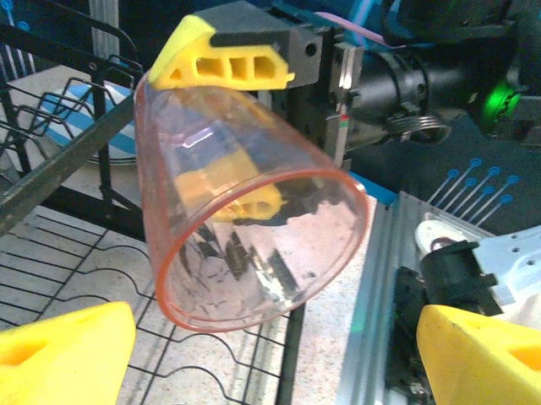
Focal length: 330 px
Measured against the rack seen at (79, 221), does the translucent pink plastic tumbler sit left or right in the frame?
Right.
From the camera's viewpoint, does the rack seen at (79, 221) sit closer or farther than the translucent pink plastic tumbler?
Farther.
